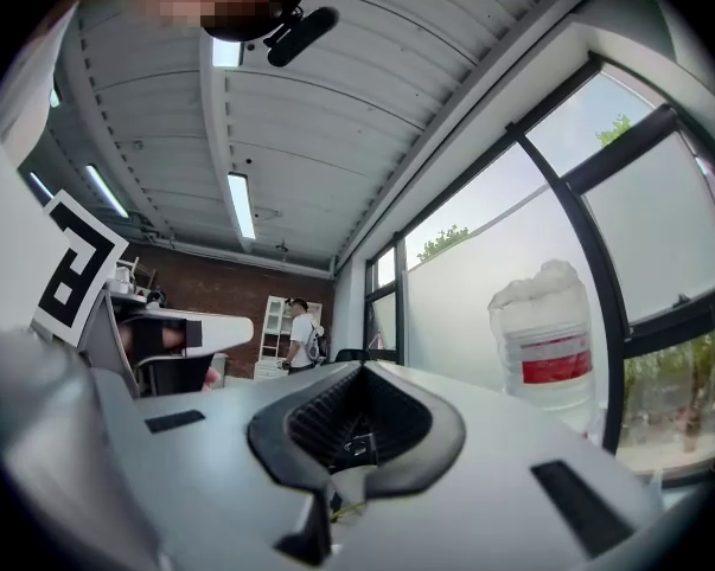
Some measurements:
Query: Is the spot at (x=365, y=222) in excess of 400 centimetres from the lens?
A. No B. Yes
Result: A. No
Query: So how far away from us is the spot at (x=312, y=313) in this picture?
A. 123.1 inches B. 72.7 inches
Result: A. 123.1 inches
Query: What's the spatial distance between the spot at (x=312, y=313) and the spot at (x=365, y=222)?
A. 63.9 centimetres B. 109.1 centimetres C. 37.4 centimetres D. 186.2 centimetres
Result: D. 186.2 centimetres
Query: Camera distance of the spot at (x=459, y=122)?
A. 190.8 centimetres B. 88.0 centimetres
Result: B. 88.0 centimetres
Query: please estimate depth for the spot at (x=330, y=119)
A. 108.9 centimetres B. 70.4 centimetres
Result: A. 108.9 centimetres
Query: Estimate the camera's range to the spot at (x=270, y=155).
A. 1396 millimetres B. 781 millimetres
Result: A. 1396 millimetres
